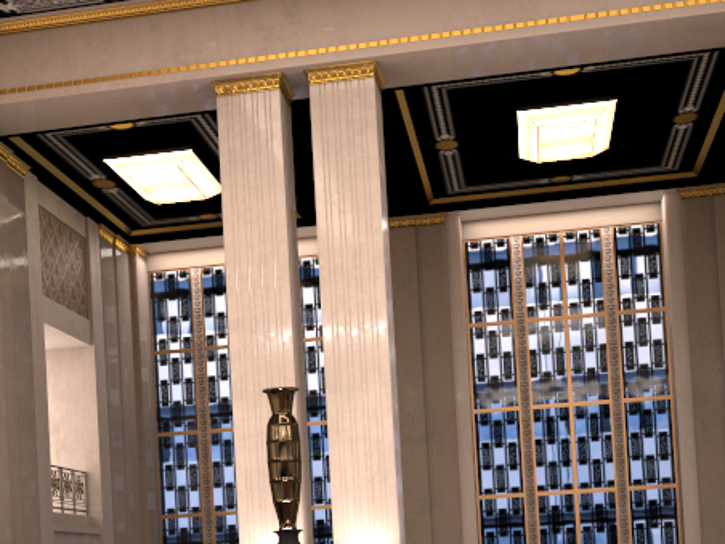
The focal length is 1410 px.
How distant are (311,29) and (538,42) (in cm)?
236

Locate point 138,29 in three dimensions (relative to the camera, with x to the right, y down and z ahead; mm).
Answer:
(-2448, -2595, 15950)

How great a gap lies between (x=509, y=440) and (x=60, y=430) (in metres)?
6.90

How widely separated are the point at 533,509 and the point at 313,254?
17.5 ft

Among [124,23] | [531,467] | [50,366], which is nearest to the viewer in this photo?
[124,23]

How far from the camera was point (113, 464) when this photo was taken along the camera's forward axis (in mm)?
20705

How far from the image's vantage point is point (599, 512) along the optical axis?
71.0ft

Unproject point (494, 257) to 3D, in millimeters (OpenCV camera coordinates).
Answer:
(2036, -188, 22627)

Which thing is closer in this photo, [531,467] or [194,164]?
[194,164]

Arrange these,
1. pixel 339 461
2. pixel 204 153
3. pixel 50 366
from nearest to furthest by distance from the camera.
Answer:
pixel 339 461, pixel 204 153, pixel 50 366

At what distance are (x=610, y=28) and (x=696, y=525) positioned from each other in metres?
8.57

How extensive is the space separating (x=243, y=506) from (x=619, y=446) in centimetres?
860

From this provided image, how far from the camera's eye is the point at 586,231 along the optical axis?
2253 cm

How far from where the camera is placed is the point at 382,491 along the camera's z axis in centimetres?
1478

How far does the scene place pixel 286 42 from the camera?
15704mm

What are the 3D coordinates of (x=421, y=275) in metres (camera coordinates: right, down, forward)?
(0.88, 0.07, 22.09)

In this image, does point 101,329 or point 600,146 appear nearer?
point 600,146

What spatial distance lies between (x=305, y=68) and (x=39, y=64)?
2968mm

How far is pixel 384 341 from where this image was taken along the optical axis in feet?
49.5

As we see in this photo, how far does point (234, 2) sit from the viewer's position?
15861mm

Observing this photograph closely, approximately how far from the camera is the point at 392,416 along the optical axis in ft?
49.0

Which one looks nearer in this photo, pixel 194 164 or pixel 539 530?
pixel 194 164

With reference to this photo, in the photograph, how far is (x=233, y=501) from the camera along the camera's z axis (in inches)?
881
